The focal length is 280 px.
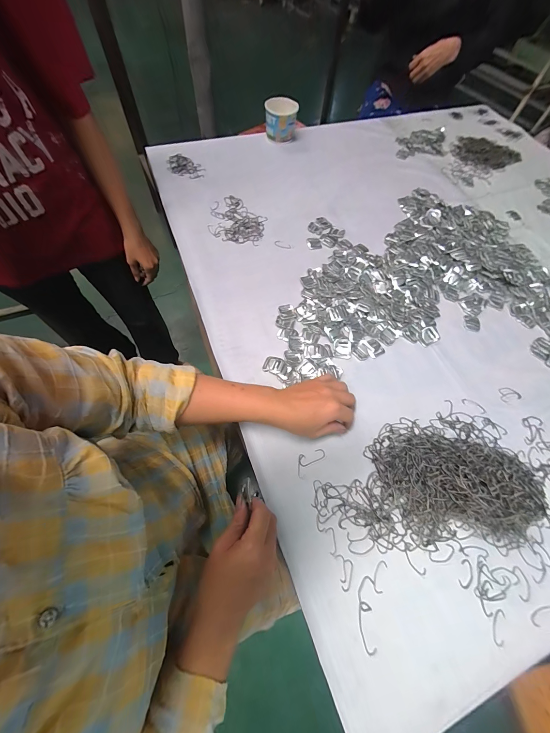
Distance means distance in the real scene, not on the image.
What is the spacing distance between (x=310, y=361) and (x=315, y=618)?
34.9 centimetres

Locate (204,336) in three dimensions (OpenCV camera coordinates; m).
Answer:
(-0.149, -0.063, 0.578)

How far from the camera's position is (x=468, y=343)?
530 mm

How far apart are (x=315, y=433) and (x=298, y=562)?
0.17 meters

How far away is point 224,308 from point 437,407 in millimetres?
419

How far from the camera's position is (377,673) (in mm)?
315

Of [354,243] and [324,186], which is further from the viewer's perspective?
[324,186]

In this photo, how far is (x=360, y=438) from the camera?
1.430 ft

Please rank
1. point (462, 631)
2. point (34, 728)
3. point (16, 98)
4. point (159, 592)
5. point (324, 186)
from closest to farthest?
point (34, 728), point (159, 592), point (462, 631), point (16, 98), point (324, 186)

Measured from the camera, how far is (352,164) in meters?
0.77

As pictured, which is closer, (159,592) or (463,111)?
(159,592)

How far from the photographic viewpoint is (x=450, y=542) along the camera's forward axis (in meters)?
0.38

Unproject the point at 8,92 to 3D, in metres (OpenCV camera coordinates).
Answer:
(-0.398, -0.410, 0.414)

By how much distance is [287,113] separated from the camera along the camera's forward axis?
73.2 cm

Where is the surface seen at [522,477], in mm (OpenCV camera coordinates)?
(332, 148, 370)

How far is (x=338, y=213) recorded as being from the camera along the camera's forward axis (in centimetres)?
67.5

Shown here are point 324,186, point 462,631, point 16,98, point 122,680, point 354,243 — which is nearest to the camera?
point 122,680

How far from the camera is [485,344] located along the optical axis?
0.53 m

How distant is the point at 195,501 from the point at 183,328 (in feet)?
3.88

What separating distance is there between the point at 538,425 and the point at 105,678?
624mm

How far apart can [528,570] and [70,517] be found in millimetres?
541

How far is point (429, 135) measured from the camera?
0.85 meters

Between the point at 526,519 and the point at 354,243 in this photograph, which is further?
the point at 354,243
